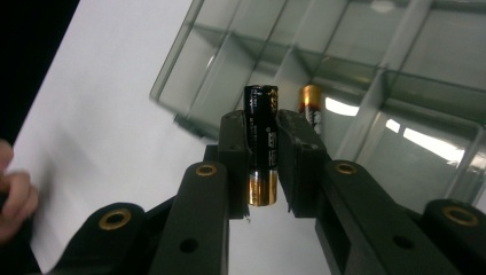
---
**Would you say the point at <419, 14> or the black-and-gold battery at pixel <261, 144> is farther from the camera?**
the point at <419, 14>

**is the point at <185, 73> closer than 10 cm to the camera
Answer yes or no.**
no

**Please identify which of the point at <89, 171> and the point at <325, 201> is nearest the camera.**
the point at <325, 201>

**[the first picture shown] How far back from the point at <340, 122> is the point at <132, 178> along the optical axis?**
~9.1 cm

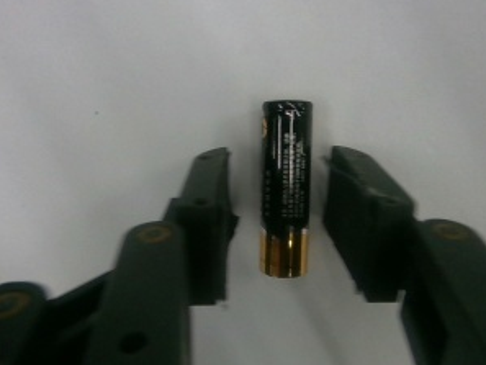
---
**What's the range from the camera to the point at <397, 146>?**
~10.4 cm

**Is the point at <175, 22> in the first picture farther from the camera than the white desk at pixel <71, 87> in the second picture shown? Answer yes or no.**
yes

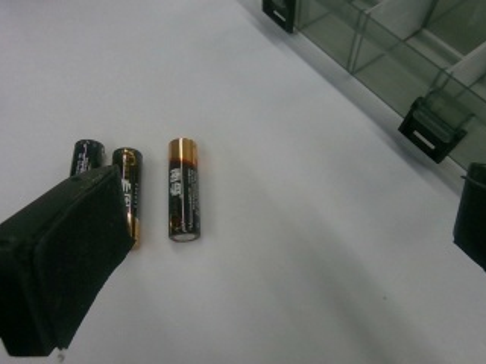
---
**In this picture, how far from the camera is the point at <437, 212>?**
~14.8 cm

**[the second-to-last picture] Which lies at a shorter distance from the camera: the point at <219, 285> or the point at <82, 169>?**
the point at <219, 285>

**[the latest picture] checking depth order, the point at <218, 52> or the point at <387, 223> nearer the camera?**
the point at <387, 223>

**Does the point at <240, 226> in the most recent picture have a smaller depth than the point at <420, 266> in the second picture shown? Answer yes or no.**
no

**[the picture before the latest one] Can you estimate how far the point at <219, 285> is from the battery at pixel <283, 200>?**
~3.1 cm

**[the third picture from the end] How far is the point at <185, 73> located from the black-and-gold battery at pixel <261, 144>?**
~13.3 cm

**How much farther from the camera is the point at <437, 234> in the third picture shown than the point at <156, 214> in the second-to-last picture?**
2.9 cm

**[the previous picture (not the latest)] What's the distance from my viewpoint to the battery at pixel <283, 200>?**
~9.6 cm

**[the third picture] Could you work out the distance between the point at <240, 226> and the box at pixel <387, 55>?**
~10.8 cm

